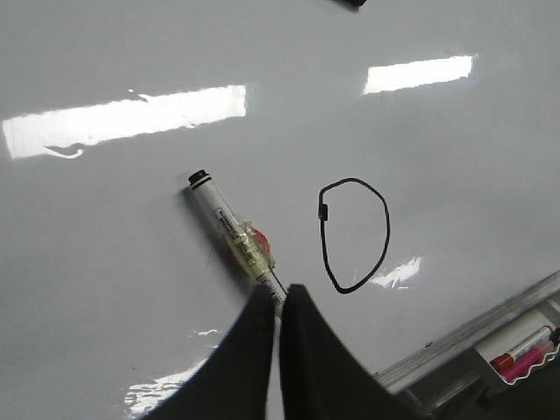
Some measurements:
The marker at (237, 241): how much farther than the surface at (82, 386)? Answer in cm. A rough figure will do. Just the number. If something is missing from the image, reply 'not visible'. 4
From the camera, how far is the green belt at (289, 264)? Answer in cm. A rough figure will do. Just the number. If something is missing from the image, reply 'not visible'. not visible
